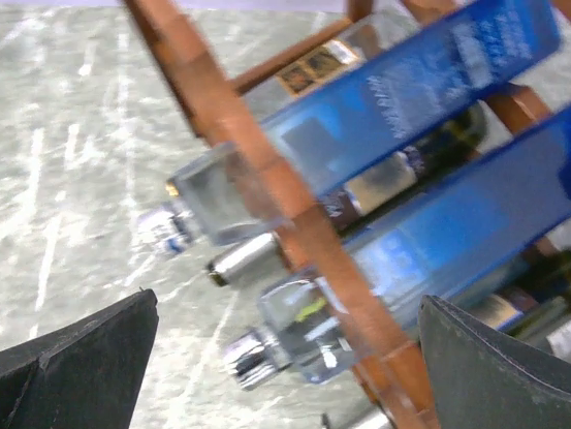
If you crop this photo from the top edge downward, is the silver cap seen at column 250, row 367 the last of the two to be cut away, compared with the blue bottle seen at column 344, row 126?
yes
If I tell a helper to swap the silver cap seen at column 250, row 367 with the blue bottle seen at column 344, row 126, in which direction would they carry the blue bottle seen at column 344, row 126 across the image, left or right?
left
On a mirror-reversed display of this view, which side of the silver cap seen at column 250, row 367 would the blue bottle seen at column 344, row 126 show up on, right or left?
left
